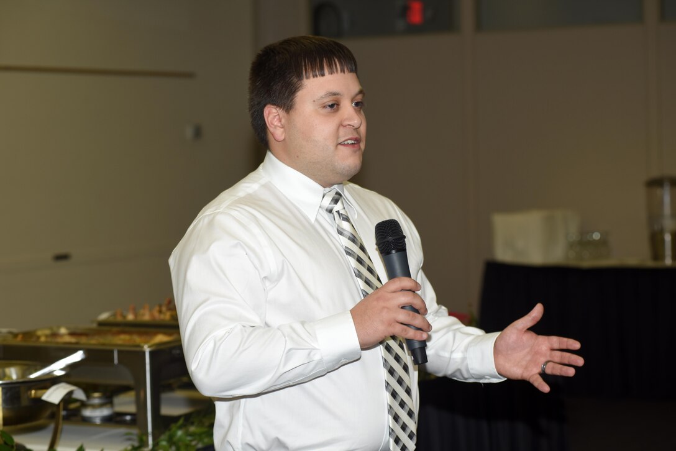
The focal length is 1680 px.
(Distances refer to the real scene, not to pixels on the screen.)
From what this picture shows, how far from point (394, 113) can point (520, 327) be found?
1206cm

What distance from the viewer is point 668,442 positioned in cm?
876

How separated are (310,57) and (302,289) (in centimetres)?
50

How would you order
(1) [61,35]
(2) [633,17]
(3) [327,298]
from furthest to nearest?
(2) [633,17]
(1) [61,35]
(3) [327,298]

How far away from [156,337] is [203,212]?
2.04 m

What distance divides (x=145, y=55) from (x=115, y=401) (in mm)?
7887

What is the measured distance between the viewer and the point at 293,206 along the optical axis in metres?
3.47

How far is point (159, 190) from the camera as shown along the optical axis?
536 inches

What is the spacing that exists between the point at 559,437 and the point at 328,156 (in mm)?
3397

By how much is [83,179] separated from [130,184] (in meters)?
0.91

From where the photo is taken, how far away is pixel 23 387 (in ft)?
14.2

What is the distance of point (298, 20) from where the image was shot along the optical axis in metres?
15.6

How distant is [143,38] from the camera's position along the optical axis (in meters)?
13.1

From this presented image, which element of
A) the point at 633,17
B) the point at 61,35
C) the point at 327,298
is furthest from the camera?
the point at 633,17

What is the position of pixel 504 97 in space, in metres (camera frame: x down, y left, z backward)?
(-1.13, -1.47, -14.78)

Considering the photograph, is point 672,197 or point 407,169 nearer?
point 672,197

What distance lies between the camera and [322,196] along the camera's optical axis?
353 centimetres

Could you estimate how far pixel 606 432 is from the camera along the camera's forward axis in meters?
9.24

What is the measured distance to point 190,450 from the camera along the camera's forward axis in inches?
172

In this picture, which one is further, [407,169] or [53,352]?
[407,169]

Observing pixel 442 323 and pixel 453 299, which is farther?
pixel 453 299

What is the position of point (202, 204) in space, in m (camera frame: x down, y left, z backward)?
(-0.18, 1.17, -14.50)

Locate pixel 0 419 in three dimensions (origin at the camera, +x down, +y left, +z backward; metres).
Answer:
(0.49, 0.86, -4.29)
